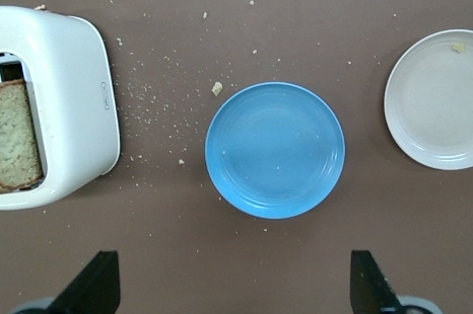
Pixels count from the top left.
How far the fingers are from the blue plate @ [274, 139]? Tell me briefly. The gap between the jaw tips and the blue plate @ [274, 139] is about 408 millimetres.
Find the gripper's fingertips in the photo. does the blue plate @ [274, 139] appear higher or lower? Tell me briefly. In the photo, the blue plate @ [274, 139] appears higher than the gripper's fingertips.
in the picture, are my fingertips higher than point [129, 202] No.
